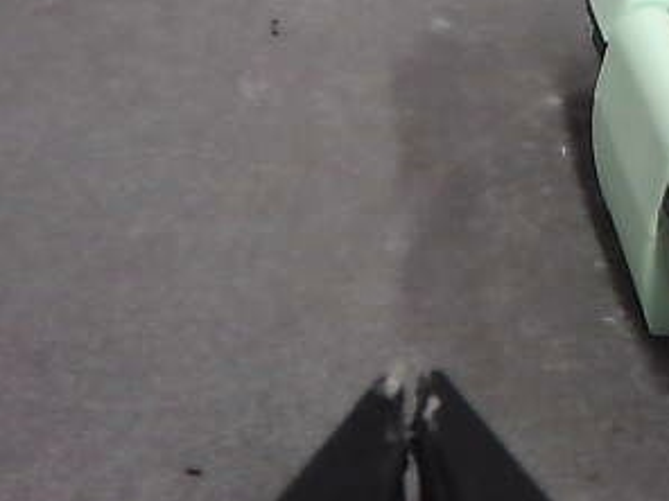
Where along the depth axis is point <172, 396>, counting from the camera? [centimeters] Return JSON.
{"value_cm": 28.0}
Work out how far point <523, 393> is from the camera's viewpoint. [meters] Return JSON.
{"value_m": 0.283}
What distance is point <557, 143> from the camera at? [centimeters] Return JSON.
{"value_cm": 38.2}
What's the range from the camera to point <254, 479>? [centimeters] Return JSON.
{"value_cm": 25.9}
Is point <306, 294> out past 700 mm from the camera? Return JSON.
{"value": false}
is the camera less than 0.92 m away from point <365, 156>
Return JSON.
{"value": true}
